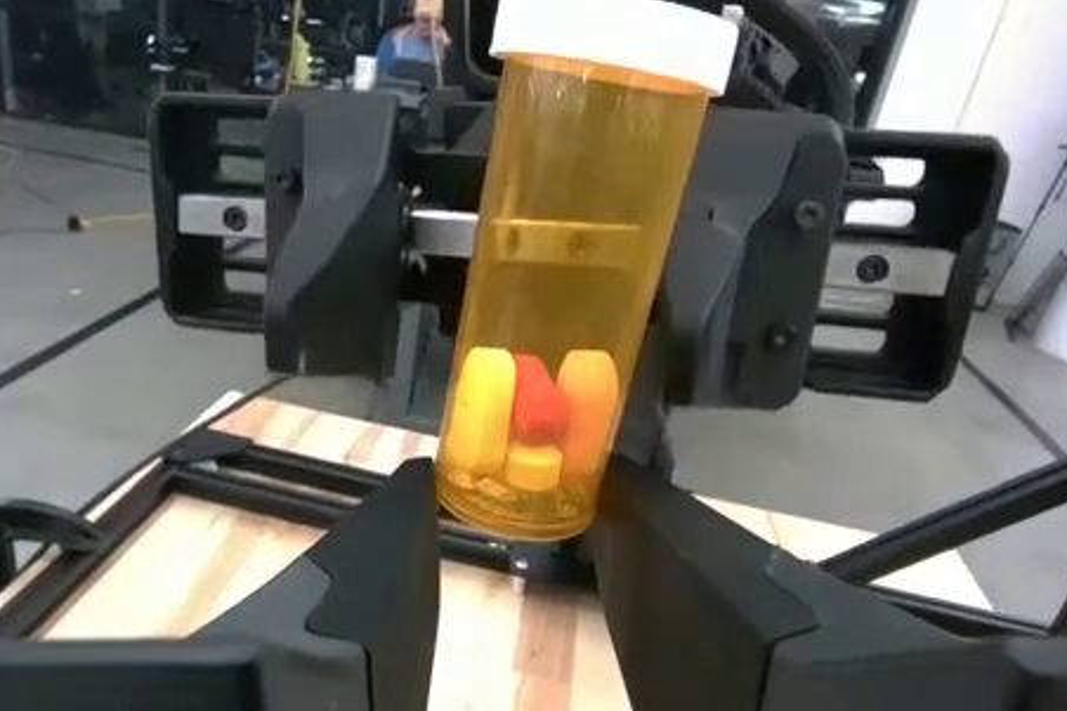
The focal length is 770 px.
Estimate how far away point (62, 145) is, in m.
5.354
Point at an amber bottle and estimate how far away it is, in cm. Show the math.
Position in the image: (581, 279)
Edge pixels: (472, 252), (659, 280)
Span in pixels = sqrt((659 - 472)**2 + (280 - 252)**2) = 189 px
Physical span ~ 2.3 cm
Depth = focal length * physical span / span in pixels = 770 * 2.3 / 189 = 9.4 cm
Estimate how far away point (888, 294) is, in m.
0.165
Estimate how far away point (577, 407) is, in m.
0.096
